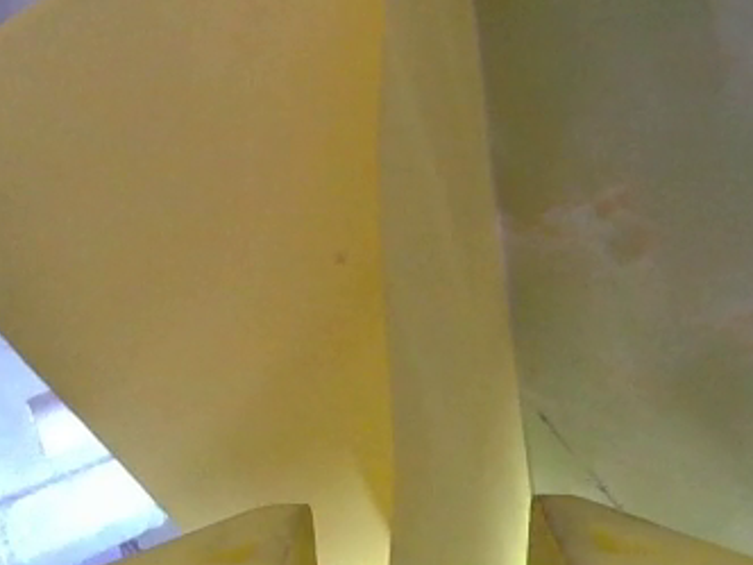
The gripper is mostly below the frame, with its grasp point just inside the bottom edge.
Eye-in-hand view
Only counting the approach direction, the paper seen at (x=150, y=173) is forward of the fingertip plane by 4.4 centimeters.
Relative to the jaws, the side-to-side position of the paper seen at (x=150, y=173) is 3.7 centimeters to the left.
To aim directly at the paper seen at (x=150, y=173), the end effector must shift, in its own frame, up.
